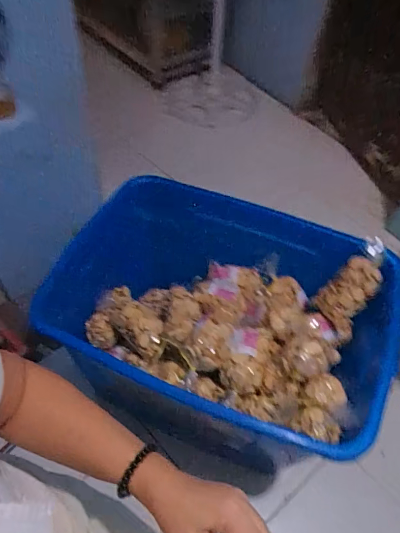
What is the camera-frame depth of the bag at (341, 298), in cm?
100.7
